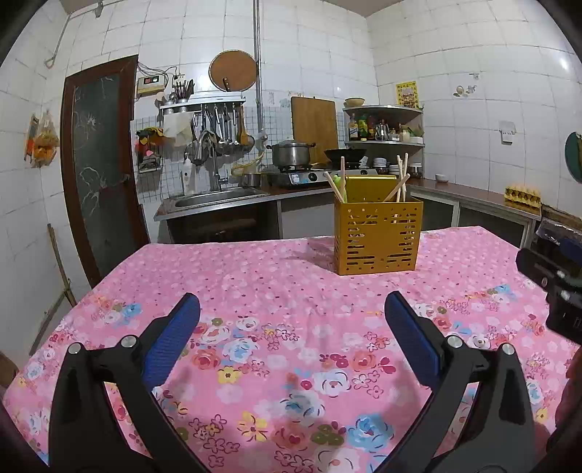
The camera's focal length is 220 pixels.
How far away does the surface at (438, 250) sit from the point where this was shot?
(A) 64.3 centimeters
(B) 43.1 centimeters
B

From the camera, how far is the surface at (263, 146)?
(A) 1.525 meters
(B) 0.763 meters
A

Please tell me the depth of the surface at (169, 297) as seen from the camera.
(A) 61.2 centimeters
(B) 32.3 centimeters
B

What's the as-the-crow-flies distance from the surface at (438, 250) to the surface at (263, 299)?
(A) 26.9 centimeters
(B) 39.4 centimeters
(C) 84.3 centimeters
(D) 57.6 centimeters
B

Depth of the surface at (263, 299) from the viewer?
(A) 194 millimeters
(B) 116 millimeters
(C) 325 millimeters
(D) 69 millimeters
C

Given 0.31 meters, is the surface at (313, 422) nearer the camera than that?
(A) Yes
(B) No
A

